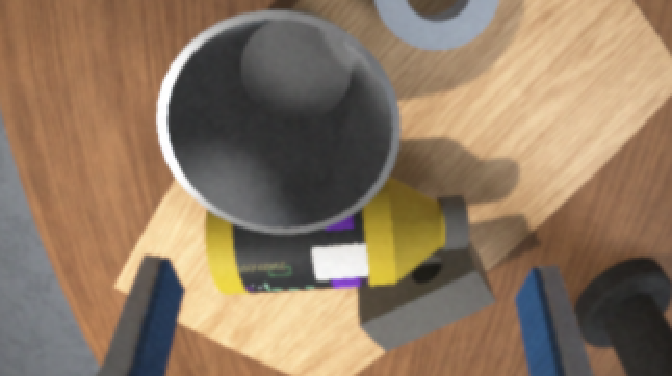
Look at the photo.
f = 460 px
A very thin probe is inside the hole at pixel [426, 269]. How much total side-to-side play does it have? About 22 mm.
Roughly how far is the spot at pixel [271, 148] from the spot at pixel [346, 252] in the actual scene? About 63 mm.
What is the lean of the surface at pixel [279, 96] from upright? About 90 deg.
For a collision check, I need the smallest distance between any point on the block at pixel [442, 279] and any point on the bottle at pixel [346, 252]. About 13 mm.
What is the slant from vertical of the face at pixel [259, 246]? About 59 deg.
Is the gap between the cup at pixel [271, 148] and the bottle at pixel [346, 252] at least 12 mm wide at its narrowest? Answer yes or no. Yes.
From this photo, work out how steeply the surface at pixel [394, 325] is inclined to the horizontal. About 1 deg.
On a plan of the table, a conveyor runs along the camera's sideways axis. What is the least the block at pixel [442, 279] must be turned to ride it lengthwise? About 34 deg.
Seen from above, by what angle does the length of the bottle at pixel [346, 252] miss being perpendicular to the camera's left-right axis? About 83 deg.
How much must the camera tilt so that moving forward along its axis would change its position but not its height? About 58 deg.
